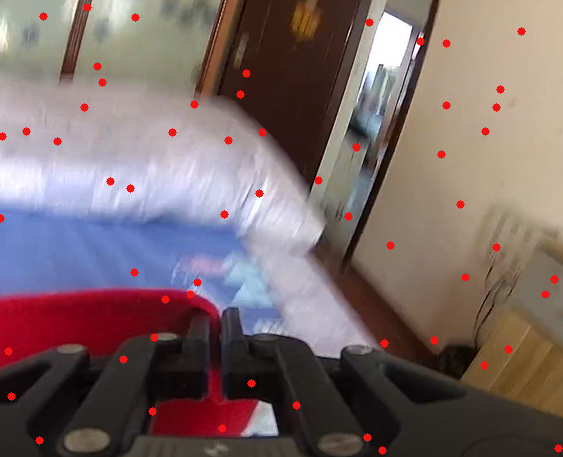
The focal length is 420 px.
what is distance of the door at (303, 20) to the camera About 2.09 m.
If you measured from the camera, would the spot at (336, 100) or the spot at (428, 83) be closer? The spot at (428, 83).
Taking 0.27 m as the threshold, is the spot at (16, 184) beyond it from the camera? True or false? True.
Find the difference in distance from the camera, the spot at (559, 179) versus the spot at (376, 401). About 1.09 m.
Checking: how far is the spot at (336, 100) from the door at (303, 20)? About 0.52 m.
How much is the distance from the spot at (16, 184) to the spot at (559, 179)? About 1.45 m.
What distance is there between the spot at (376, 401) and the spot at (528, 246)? About 1.44 m.
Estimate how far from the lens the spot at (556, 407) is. About 0.80 m.
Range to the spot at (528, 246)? About 1.26 m.
